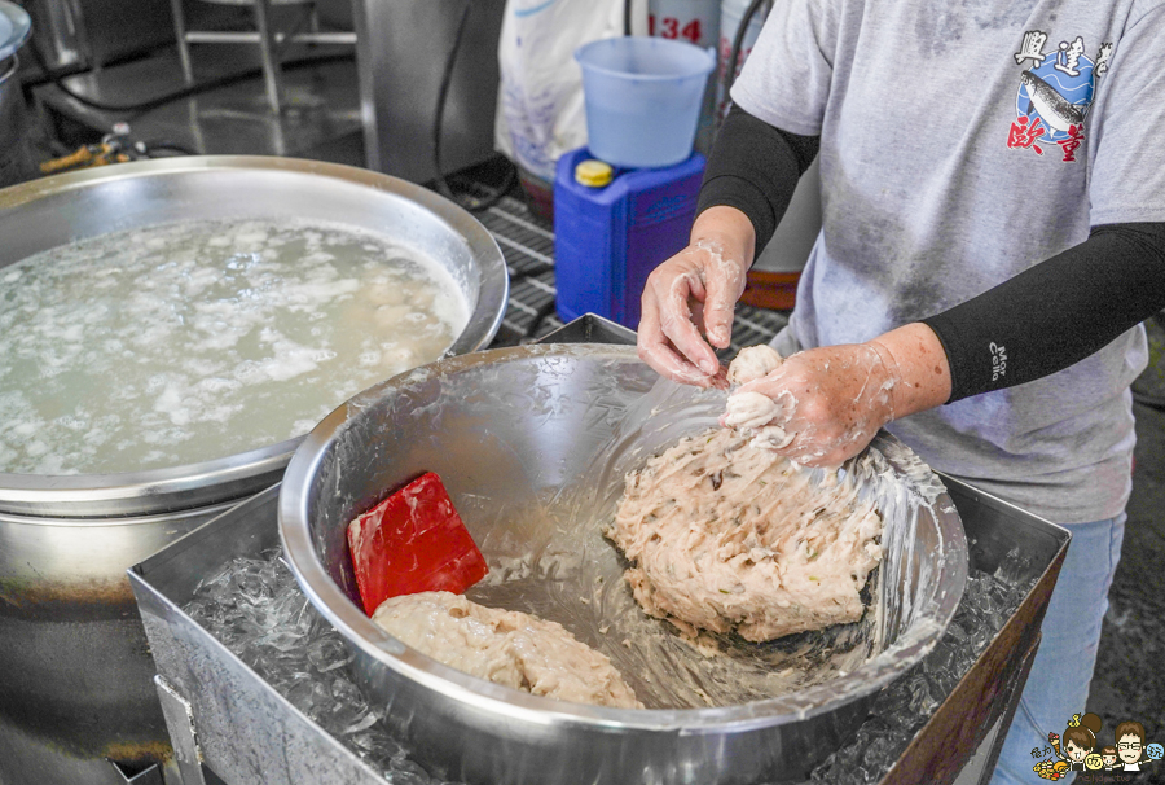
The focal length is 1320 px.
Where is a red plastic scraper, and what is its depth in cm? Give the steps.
Pixel: (413, 546)
Edges: (352, 565), (465, 529)
Size in pixels = √((465 - 352)² + (565 - 529)²) = 119 px
Physical size ≈ 10.0 cm
Depth = focal length × physical size / size in pixels = 1320 × 10.0 / 119 = 110.9 cm
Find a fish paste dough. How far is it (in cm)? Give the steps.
Pixel: (744, 539)
Edges: (618, 513), (874, 565)
Size in pixels = √((874 - 618)² + (565 - 513)²) = 261 px
Physical size ≈ 22.1 cm
Depth = focal length × physical size / size in pixels = 1320 × 22.1 / 261 = 111.8 cm
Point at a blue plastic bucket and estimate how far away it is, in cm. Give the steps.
Pixel: (642, 99)
Edges: (627, 166), (658, 38)
Size in pixels = √((658 - 627)² + (166 - 38)²) = 132 px
Physical size ≈ 21.5 cm
Depth = focal length × physical size / size in pixels = 1320 × 21.5 / 132 = 215.0 cm
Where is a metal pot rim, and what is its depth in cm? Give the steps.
Pixel: (553, 707)
Edges: (284, 531), (915, 661)
Size in pixels = √((915 - 284)² + (661 - 531)²) = 644 px
Physical size ≈ 44.1 cm
Depth = focal length × physical size / size in pixels = 1320 × 44.1 / 644 = 90.4 cm
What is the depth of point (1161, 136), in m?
1.087
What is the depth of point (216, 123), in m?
2.565
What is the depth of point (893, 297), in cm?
132.6
